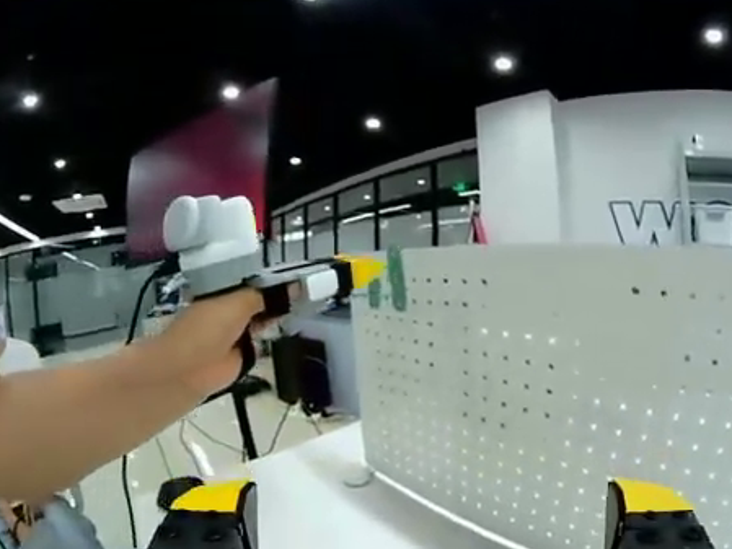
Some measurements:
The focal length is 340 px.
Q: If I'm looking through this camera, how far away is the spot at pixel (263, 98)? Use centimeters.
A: About 64.2 centimeters
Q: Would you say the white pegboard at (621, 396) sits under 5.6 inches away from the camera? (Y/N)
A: N
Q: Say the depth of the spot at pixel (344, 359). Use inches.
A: About 98.6 inches
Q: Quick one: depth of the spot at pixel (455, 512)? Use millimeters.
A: About 376 millimeters
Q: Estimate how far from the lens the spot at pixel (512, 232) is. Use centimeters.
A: About 253.1 centimeters
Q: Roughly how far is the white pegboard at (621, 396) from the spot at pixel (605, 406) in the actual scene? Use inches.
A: About 0.7 inches
